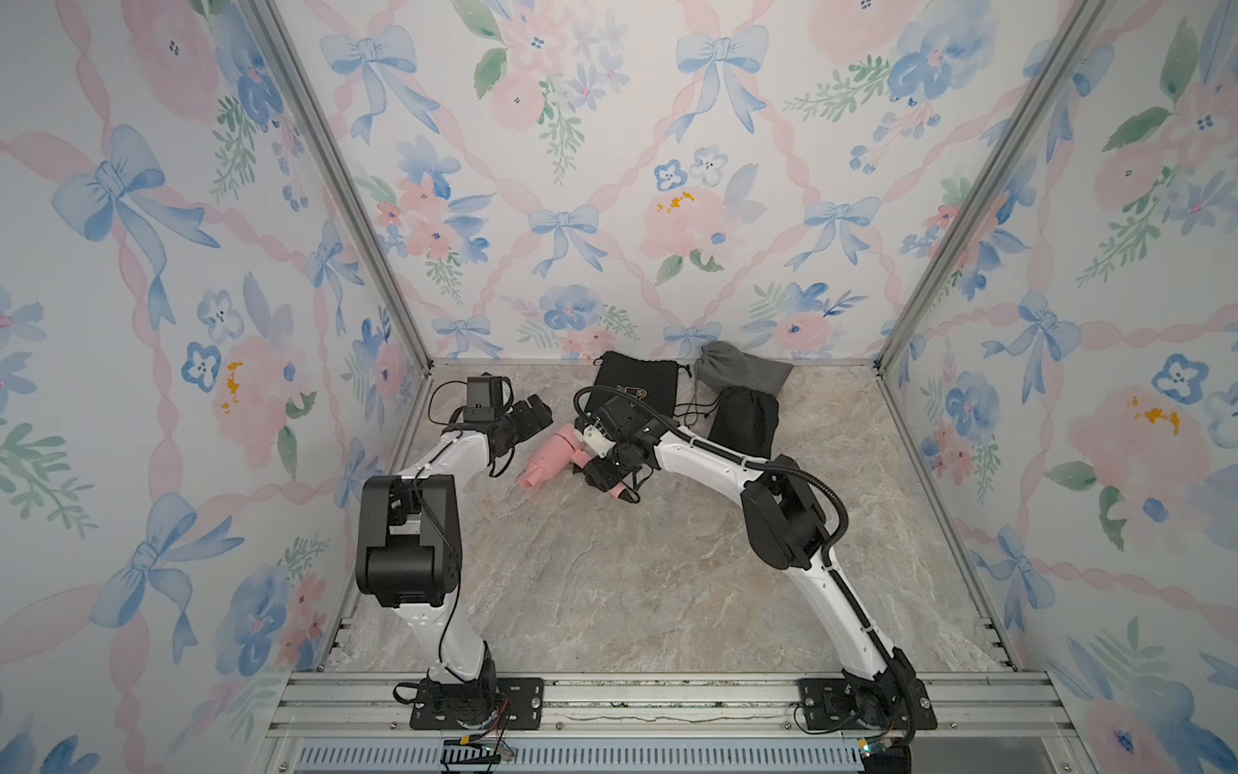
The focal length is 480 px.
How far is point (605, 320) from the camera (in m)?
1.171
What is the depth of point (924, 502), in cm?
99.4
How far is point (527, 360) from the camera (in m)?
1.248
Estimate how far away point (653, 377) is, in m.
1.194
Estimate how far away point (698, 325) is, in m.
1.181
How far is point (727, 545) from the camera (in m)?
0.927
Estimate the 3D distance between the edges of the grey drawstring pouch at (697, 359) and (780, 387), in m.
0.207
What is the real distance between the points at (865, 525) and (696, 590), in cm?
37.3
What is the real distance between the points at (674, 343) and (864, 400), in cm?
47.9
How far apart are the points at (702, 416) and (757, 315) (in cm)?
28.0
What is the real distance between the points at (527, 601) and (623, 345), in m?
0.645
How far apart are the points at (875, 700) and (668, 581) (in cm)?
35.7
